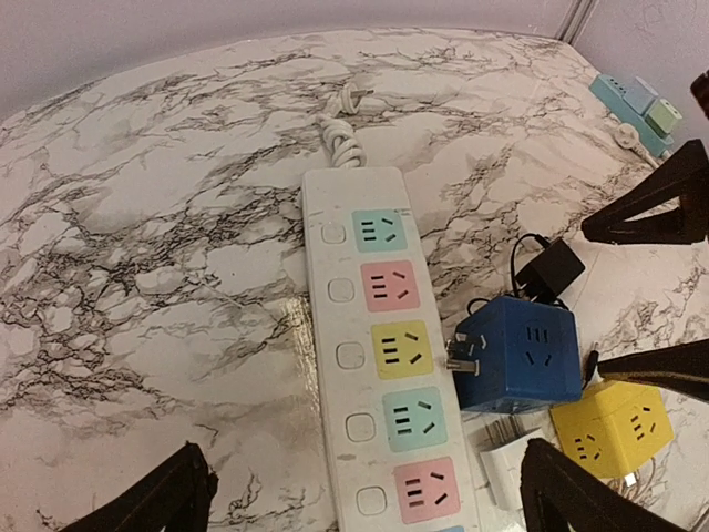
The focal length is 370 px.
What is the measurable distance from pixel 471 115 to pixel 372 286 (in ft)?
0.862

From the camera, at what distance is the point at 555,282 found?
25.9cm

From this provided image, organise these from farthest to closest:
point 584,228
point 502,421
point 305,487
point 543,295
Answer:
point 543,295, point 502,421, point 305,487, point 584,228

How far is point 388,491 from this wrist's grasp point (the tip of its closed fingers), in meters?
0.106

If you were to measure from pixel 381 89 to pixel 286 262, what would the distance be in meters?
0.240

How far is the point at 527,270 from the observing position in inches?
10.59

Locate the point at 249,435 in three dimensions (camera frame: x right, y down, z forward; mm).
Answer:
(-69, 99, 209)

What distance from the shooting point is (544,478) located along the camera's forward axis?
0.254 ft

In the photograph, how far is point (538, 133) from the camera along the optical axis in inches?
15.19

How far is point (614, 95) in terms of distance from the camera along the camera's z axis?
0.440 meters

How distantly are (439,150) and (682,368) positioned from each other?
29.1 cm

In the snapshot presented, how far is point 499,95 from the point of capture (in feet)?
1.352

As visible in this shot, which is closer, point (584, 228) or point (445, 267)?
point (584, 228)

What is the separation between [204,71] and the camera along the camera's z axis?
0.374 m

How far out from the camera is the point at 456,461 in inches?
7.39

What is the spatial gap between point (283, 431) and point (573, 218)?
320 millimetres

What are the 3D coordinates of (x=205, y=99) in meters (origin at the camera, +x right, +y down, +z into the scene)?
(-0.167, -0.186, 0.348)

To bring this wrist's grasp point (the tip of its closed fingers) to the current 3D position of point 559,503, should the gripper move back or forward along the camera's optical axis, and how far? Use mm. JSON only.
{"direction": "back", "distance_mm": 25}

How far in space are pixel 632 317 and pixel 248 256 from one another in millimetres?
338

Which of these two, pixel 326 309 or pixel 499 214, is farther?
pixel 499 214

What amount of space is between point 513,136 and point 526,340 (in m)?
0.274

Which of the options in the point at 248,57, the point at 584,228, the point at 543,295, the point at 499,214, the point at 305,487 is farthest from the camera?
the point at 248,57

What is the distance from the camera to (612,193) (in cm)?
35.9

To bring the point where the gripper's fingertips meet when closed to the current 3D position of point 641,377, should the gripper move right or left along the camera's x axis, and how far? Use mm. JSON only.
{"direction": "right", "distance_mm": 117}

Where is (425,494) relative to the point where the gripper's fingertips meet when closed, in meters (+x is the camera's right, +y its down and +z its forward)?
(0.034, 0.067, 0.084)

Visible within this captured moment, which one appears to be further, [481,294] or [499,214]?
[499,214]

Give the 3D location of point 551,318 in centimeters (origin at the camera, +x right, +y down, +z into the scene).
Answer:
(11.2, 2.7, 20.2)
